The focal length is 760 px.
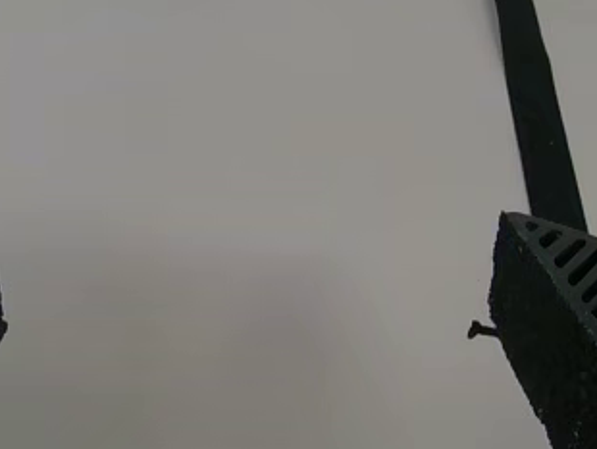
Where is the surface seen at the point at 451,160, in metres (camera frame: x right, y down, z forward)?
(0.073, -0.030, 0.366)

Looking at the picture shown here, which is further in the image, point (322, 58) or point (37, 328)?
point (322, 58)

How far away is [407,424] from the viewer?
283 millimetres

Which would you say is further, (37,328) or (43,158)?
(43,158)

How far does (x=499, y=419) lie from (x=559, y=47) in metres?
0.226

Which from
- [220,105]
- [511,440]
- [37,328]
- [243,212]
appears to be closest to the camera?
[511,440]

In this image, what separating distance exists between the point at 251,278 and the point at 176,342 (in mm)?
43

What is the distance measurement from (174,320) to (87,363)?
0.038 meters

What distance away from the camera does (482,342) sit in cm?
30.4

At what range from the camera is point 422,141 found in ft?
1.228

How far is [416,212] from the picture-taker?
34.6 centimetres

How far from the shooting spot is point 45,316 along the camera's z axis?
0.312m

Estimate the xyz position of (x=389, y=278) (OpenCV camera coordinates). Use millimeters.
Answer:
(39, 23, 324)

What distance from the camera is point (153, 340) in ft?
1.002

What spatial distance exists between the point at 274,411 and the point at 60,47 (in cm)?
24.7

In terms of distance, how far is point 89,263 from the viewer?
0.329m

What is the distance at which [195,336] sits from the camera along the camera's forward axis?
1.006 ft

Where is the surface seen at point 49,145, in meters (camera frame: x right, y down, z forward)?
(-0.123, -0.039, 0.372)

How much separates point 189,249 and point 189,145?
0.207 ft

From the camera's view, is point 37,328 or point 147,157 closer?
point 37,328

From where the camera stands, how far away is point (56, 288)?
321mm

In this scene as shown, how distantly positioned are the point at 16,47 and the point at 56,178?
0.105 metres

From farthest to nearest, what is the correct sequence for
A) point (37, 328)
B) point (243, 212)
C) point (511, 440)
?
point (243, 212), point (37, 328), point (511, 440)
